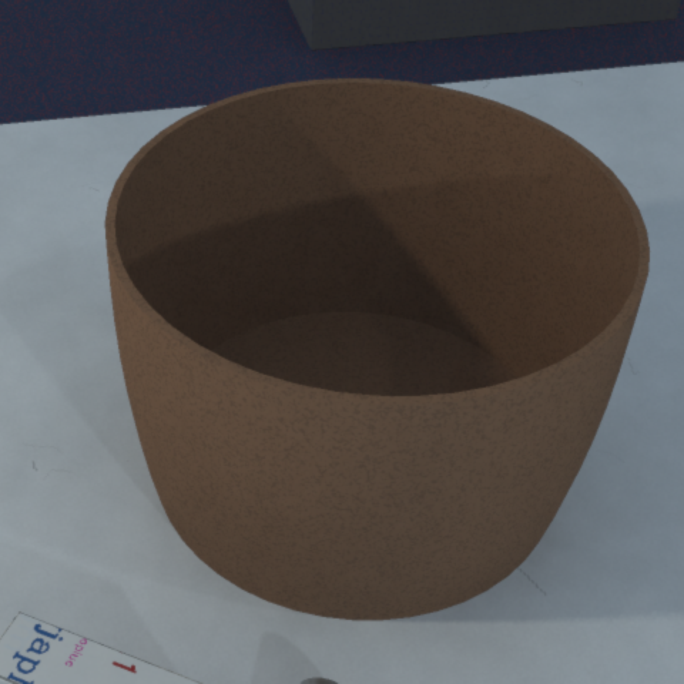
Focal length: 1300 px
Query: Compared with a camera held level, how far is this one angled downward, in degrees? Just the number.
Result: 41
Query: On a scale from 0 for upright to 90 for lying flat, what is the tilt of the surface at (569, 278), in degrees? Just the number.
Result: 5
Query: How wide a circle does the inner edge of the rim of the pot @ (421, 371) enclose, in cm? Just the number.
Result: 15
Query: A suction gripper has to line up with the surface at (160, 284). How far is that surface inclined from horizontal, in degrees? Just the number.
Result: 85
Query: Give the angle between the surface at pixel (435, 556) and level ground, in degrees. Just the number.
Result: 83
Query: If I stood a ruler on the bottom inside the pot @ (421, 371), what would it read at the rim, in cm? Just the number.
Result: 9
